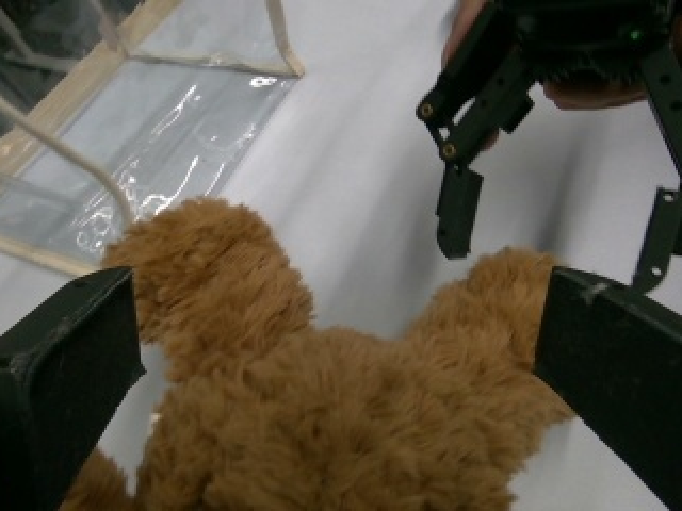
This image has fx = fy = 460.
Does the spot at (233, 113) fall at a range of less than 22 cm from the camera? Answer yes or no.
no
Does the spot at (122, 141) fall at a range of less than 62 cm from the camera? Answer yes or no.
yes
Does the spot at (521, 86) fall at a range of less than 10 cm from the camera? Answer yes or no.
no
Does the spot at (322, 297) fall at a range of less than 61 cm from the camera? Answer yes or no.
yes
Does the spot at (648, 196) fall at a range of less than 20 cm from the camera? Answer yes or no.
no
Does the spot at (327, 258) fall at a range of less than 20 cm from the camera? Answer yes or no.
no
